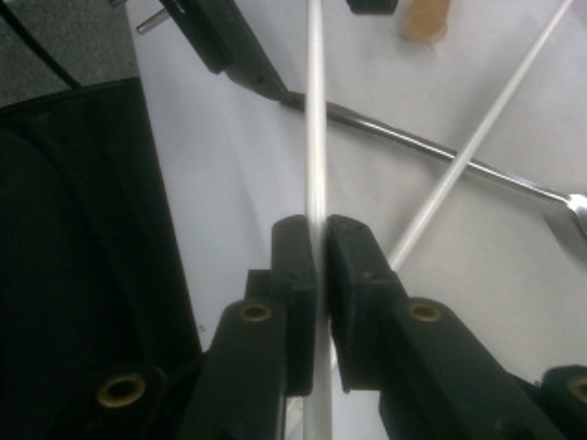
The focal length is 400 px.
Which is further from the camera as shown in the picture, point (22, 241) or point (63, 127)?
point (63, 127)

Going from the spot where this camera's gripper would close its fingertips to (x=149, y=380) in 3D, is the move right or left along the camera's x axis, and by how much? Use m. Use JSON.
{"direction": "left", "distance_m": 0.024}

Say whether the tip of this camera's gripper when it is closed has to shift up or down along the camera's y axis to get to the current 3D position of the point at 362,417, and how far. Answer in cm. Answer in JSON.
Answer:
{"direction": "down", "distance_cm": 6.9}

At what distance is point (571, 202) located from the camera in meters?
0.17

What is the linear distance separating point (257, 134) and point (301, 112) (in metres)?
0.02

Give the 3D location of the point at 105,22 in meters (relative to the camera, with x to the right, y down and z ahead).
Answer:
(-0.472, -0.495, 0.980)

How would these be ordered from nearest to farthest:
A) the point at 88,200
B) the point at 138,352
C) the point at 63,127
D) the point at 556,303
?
the point at 556,303 → the point at 138,352 → the point at 88,200 → the point at 63,127

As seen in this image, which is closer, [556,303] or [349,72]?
[556,303]

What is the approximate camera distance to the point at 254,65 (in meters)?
0.11

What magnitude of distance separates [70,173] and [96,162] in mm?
17

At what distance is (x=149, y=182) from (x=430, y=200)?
16.6 cm

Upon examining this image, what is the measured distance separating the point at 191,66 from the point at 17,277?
13.8cm

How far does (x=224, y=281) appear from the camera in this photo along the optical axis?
0.553ft

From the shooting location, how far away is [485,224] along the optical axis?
6.81 inches

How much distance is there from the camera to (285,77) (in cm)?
19.7

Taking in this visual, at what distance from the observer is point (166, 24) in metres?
0.21

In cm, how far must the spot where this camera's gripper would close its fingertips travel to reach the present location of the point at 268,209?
6.8

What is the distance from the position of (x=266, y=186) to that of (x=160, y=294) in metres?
0.09

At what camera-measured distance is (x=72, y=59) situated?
37.46 inches

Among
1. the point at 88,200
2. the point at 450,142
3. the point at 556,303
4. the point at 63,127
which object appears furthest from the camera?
the point at 63,127

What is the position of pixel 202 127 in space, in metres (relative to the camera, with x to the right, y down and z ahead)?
(-0.044, -0.044, 0.190)

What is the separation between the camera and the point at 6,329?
7.25 inches

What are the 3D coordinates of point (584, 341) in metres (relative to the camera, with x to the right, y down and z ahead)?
(0.114, 0.048, 0.159)

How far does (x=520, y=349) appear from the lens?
158 mm

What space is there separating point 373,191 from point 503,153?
62mm

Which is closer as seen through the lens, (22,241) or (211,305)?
(211,305)

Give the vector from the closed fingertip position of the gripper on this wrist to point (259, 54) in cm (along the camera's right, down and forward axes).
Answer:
(-1.5, -5.4, 0.1)
